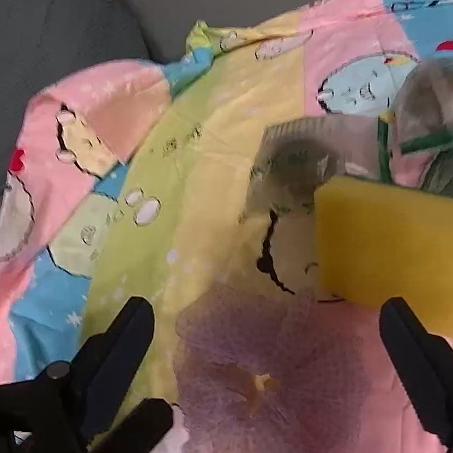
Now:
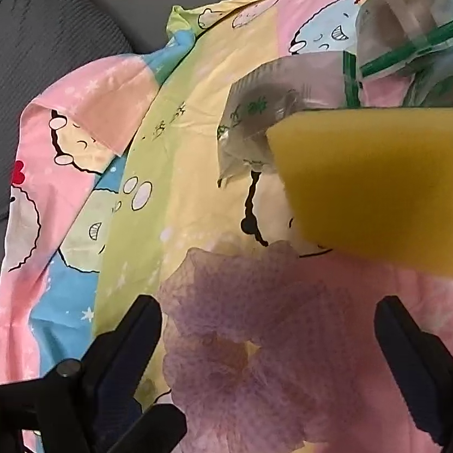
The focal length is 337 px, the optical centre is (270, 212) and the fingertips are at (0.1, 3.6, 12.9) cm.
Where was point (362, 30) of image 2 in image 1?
[407, 108]
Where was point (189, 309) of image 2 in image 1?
[212, 340]
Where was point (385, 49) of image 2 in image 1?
[424, 132]
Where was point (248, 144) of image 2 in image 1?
[284, 193]
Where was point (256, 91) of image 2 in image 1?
[298, 144]
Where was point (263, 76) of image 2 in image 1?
[305, 130]
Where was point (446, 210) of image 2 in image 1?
out of view
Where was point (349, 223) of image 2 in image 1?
[373, 282]
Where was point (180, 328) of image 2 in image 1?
[197, 355]
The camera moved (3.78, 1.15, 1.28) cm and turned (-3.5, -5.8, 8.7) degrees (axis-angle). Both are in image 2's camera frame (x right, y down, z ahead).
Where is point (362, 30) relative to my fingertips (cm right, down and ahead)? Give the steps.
In image 1: (407, 108)
Lens distortion: large, but it mostly cancels out here
Corrected for the turn = (407, 108) rotated by (3.5, 5.8, -8.7) degrees = (432, 56)
Shift in x = 432 - 362 = 70 px
Pixels from centre = 432 - 270 = 162 px
Depth = (focal length * move right - pixels from centre * move ahead) / shift = (337 * 3.78 - 162 * 1.28) / 70 = (1273.86 - 207.36) / 70 = 1066.5 / 70 = 15.2 cm
Right of the camera: about 4.8 cm
Down from the camera: about -9.5 cm
Offset = (right, down, depth) - fingertips = (4.8, -9.5, 15.2) - (0.1, 3.6, 12.9) = (4.7, -13.1, 2.3) cm
If I closed now, would that point be between the fingertips? no
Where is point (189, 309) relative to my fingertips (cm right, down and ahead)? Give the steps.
In image 1: (212, 340)
Lens distortion: small
Corrected for the turn = (212, 340) rotated by (3.5, 5.8, -8.7) degrees = (265, 320)
Shift in x = 265 - 189 = 76 px
Pixels from centre = 265 - 270 = -5 px
Depth = (focal length * move right - pixels from centre * move ahead) / shift = (337 * 3.78 - (-5) * 1.28) / 76 = (1273.86 - (-6.4)) / 76 = 1280.26 / 76 = 16.8 cm
Right of the camera: about -4.2 cm
Down from the camera: about 5.1 cm
Offset = (right, down, depth) - fingertips = (-4.2, 5.1, 16.8) - (0.1, 3.6, 12.9) = (-4.3, 1.5, 3.9) cm
If I closed now, would that point be between the fingertips? no
